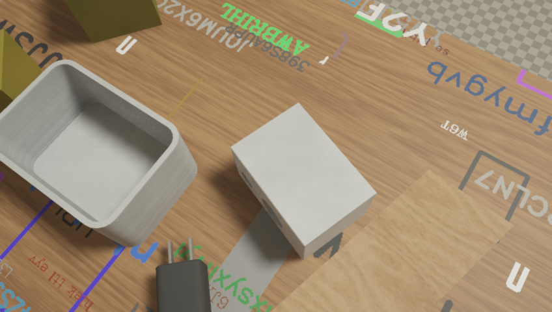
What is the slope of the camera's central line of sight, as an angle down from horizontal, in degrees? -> 67
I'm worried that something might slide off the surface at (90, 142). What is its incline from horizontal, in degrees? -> 0
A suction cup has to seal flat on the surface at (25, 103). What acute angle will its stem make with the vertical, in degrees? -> 90
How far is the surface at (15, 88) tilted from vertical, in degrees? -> 0
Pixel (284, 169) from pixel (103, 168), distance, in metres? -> 0.13
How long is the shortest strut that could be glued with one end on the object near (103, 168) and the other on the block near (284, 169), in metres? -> 0.03
